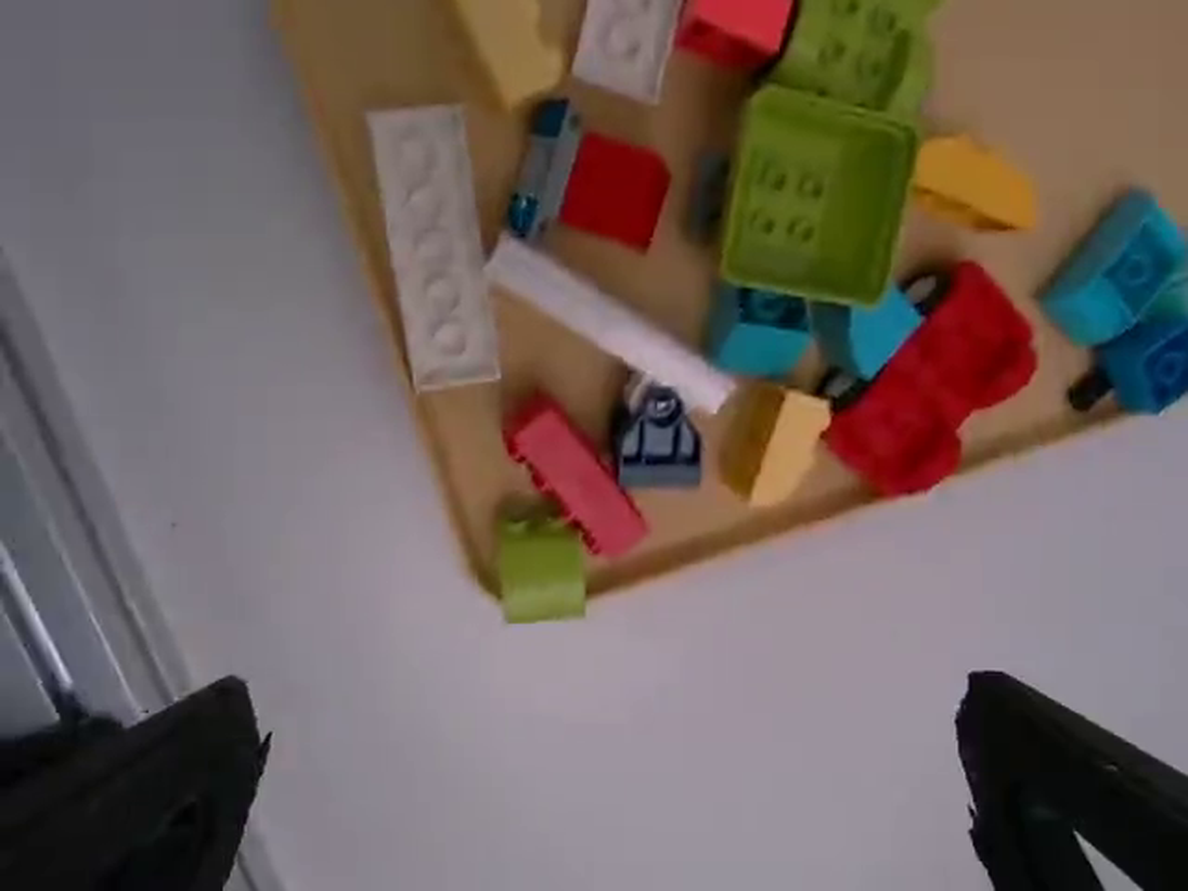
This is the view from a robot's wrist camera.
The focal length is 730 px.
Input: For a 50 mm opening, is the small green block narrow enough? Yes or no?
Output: Yes.
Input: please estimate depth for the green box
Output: 261 mm.
